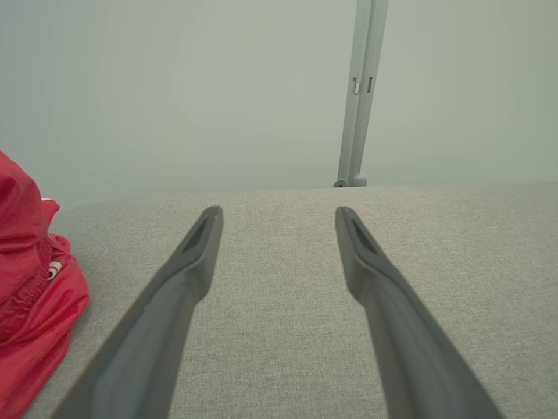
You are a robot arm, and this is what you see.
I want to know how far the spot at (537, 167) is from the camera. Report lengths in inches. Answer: 32.6 inches
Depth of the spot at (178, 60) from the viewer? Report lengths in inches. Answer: 23.4 inches
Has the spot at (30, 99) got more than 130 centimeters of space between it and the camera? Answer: nope
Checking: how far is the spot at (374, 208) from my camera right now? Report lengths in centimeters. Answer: 40.3 centimeters
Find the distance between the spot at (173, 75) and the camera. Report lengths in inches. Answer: 23.9 inches
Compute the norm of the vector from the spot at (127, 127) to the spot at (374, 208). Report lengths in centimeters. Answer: 58.6 centimeters
